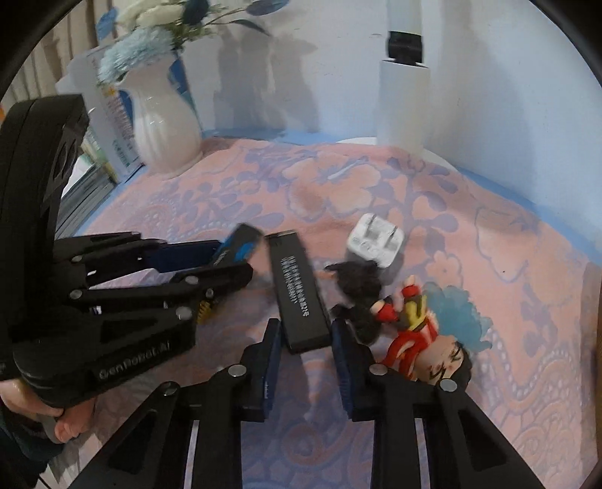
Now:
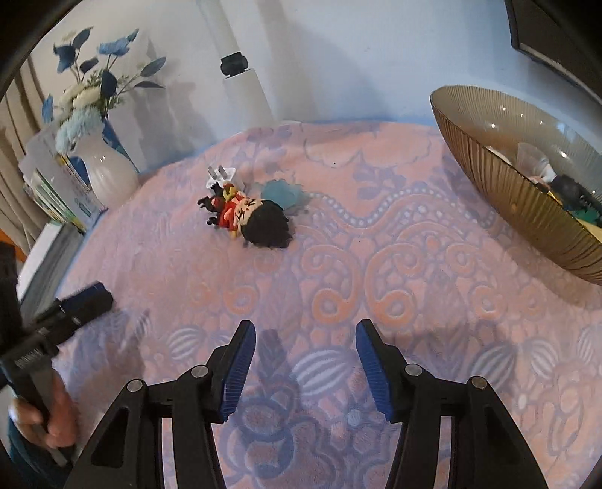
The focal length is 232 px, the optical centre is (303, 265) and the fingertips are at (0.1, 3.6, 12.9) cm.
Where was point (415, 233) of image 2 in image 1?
[548, 415]
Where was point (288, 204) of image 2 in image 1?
[469, 347]
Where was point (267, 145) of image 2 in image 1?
[425, 192]
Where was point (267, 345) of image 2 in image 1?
out of view
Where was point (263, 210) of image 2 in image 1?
[457, 372]
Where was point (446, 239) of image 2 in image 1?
[561, 423]
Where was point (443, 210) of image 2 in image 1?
[570, 387]
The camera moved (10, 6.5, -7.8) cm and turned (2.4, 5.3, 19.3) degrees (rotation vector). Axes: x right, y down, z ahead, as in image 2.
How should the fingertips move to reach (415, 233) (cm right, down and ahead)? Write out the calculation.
Same point in image 1: (548, 415)
Lens distortion: too large to triangulate
Estimated depth ≈ 14.7 cm
Right of the camera ≈ 7.8 cm
Down from the camera ≈ -2.3 cm
From the fingertips = (right, down, depth) - fingertips = (7.8, -2.3, 14.7) - (0.1, 3.6, 12.9) = (7.7, -5.9, 1.8) cm
Would the fingertips close on that exact spot? no
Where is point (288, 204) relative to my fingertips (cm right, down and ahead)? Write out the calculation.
Same point in image 1: (469, 347)
Lens distortion: too large to triangulate
Estimated depth ≈ 17.6 cm
Right of the camera = (x - centre x) * depth / focal length = (288 - 303) * 17.6 / 232 = -1.1 cm
Down from the camera = (y - centre y) * depth / focal length = (204 - 265) * 17.6 / 232 = -4.6 cm
From the fingertips = (right, down, depth) - fingertips = (-1.1, -4.6, 17.6) - (0.1, 3.6, 12.9) = (-1.2, -8.2, 4.7) cm
Would the fingertips close on that exact spot? no
